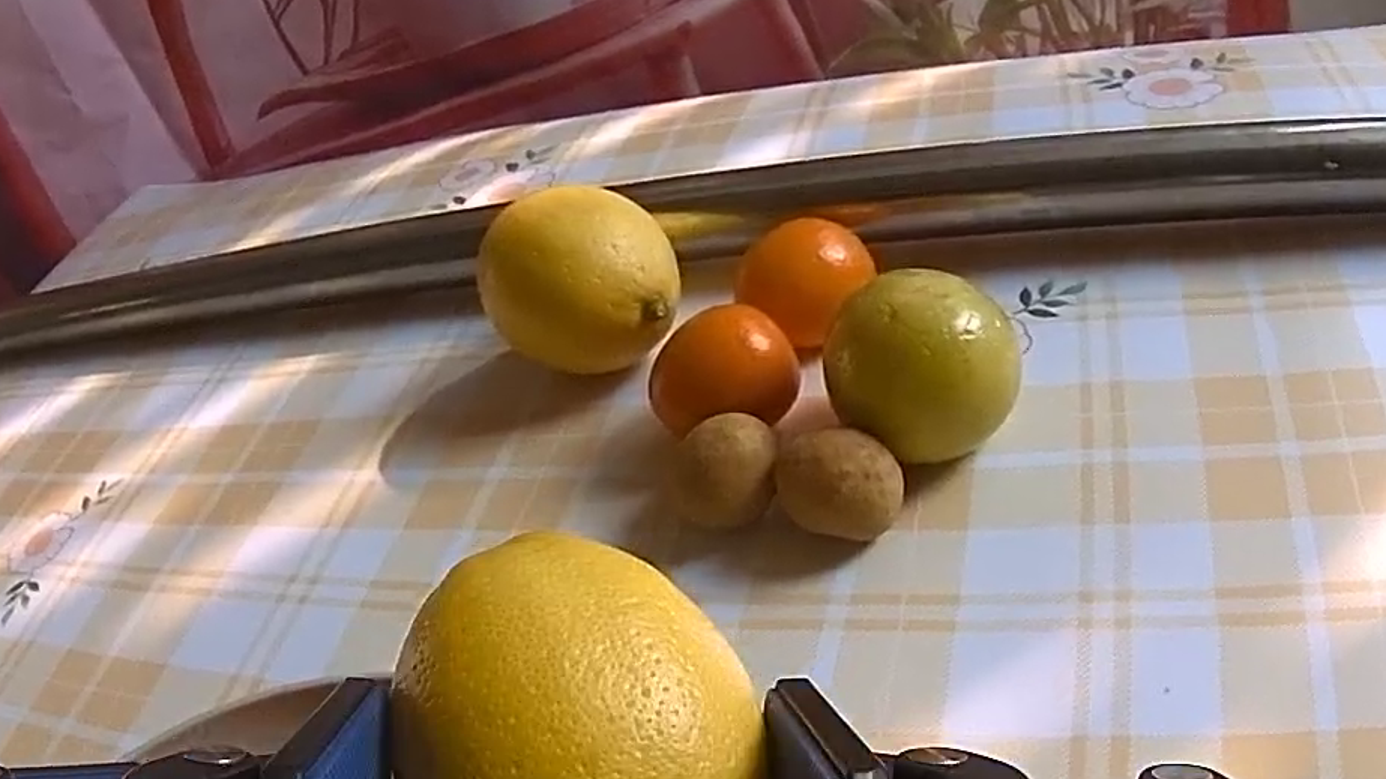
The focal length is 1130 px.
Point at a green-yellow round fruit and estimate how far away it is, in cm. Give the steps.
Location: (925, 357)
Endpoints: (843, 307), (1004, 420)
Span in the image = √((1004 - 843)² + (420 - 307)²) = 197 px
True span ≈ 4.6 cm
Depth = focal length · true span / span in the image = 1130 · 4.6 / 197 = 26.4 cm
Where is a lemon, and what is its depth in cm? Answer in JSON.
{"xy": [574, 716], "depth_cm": 12.2}
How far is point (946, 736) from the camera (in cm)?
20.9
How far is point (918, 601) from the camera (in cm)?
23.7
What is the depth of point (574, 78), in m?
0.727
